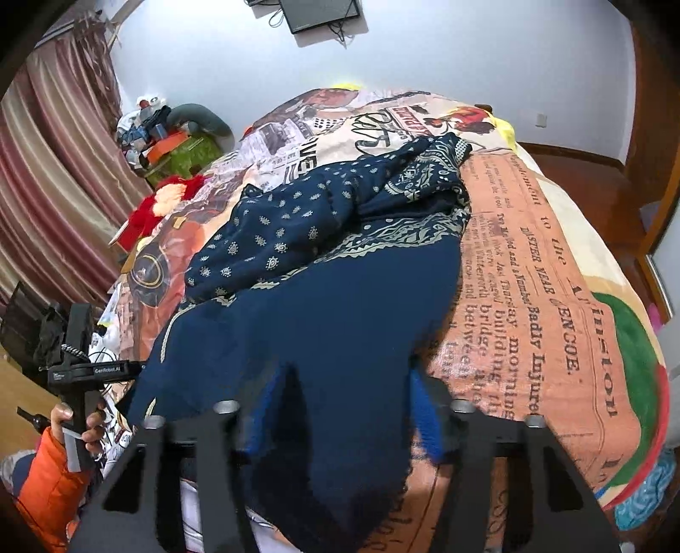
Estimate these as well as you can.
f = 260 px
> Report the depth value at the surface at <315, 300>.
14.6 cm
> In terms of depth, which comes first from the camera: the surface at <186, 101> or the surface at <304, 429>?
the surface at <304, 429>
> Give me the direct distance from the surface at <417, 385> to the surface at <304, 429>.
5.2 cm
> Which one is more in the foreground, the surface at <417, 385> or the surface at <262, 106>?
the surface at <417, 385>
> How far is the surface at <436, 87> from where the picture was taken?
112.7 cm
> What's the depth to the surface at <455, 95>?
114.0 cm
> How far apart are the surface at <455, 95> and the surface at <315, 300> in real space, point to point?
166.7 cm
